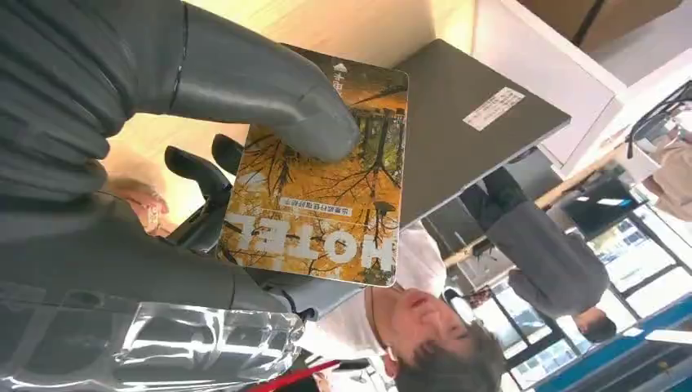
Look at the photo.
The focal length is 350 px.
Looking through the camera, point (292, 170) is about 11.8 centimeters away.
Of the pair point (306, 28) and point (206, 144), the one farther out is point (206, 144).
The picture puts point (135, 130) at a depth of 38.8 centimeters.
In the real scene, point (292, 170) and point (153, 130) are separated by 35.3 centimeters, point to point.
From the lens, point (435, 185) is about 38.7 centimeters away.
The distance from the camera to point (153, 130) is 40.0 centimeters.
